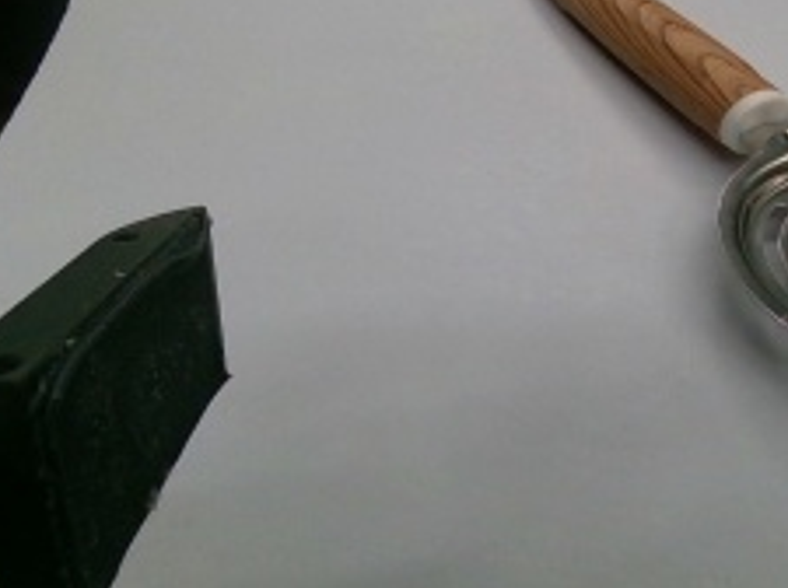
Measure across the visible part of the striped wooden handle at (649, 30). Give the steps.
Actual span ≈ 2.1 cm
Edge pixels: (623, 66), (667, 7)
Apparent span = √((667 - 623)² + (66 - 7)²) = 74 px
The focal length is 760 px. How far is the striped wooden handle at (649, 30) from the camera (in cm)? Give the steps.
Depth = focal length × actual span / apparent span = 760 × 2.1 / 74 = 21.6 cm
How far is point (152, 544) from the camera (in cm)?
13.0
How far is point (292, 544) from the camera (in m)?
0.129
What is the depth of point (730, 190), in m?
0.168
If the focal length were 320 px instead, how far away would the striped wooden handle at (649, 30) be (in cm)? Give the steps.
Depth = focal length × actual span / apparent span = 320 × 2.1 / 74 = 9.1 cm
